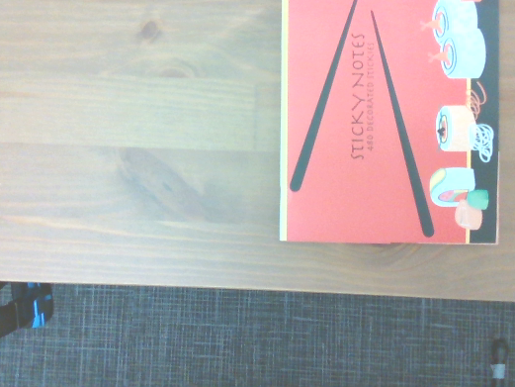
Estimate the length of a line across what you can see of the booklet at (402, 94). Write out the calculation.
Physical size ≈ 12.8 cm
Opposite edges: (282, 94), (498, 94)
Size in the image = 498 − 282 = 216 px
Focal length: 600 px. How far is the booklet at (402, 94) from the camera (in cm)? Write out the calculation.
Distance = focal length × physical size ÷ size in the image = 600 × 12.8 ÷ 216 = 35.6 cm
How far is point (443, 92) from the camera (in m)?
0.360
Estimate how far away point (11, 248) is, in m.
0.370
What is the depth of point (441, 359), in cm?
106.6
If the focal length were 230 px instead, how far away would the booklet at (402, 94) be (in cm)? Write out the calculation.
Distance = focal length × physical size ÷ size in the image = 230 × 12.8 ÷ 216 = 13.6 cm
